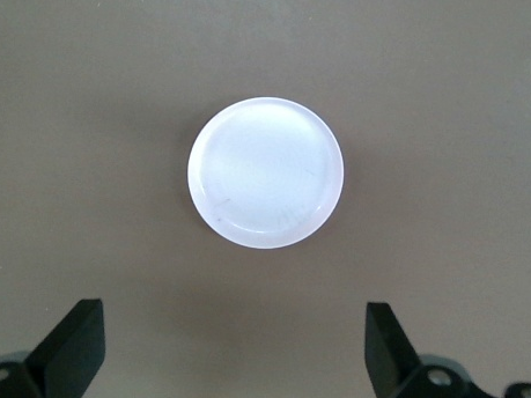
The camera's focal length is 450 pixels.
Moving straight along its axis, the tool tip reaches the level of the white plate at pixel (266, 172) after 0.386 meters.
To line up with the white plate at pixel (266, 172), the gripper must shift right.
